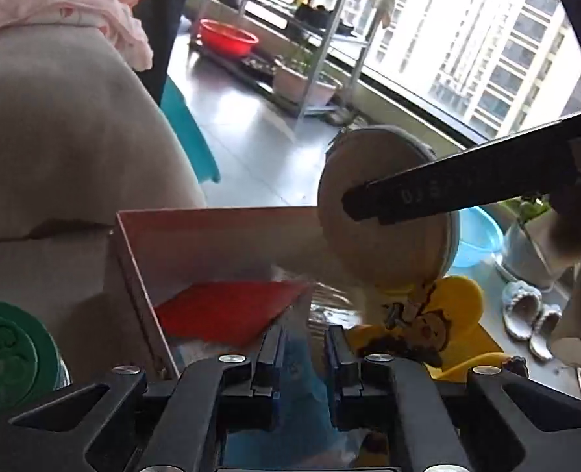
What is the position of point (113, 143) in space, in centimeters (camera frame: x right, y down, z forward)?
(-11.1, -5.7, 28.7)

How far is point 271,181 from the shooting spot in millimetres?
1629

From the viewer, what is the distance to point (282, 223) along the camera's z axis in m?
0.335

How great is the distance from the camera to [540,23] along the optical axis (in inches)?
70.93

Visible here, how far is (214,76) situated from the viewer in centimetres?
229.9

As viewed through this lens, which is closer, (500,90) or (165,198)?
(165,198)

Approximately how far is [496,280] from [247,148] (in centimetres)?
100.4

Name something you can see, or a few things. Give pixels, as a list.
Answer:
- pink box (147, 258)
- beige round pouch (384, 254)

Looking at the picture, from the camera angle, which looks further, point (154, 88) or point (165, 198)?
point (154, 88)

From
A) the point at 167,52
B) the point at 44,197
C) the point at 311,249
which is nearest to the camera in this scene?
the point at 44,197

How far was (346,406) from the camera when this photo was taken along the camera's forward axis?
0.098 metres

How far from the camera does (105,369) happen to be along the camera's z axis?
0.850ft

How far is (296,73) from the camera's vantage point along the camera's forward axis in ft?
6.887

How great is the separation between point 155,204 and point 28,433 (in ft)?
0.860

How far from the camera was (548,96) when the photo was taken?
1887 mm

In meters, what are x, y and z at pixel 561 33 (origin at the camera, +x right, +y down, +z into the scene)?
(1.189, -0.884, 1.762)

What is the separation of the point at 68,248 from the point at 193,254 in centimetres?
9.2

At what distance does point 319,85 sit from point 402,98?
395mm
